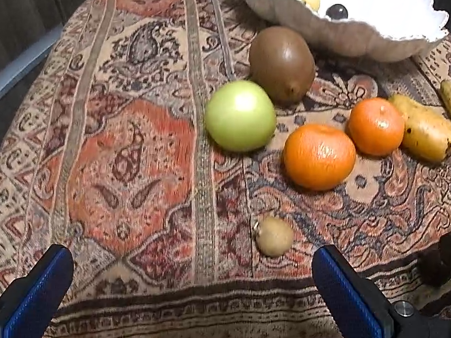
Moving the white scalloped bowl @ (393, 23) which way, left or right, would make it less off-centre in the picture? left
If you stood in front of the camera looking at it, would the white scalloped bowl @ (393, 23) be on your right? no
